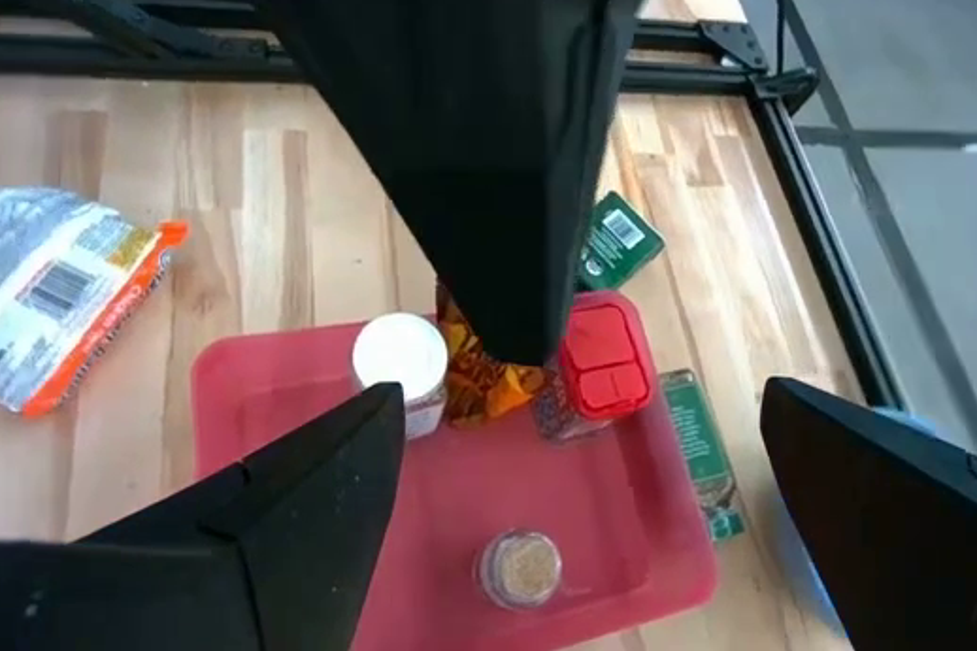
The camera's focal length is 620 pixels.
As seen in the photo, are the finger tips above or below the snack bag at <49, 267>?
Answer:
below
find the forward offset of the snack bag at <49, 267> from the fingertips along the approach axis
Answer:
22.4 centimeters
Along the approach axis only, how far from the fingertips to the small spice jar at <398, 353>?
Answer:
16.7 centimeters
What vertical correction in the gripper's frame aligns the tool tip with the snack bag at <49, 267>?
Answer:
4.0 centimeters down
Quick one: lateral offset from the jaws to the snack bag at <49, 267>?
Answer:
28.0 centimeters to the left
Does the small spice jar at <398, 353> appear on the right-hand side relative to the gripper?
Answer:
no
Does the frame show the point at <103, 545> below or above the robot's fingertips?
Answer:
below
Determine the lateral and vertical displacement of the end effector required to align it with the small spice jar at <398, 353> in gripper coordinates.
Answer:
7.7 centimeters to the left; 6.5 centimeters down
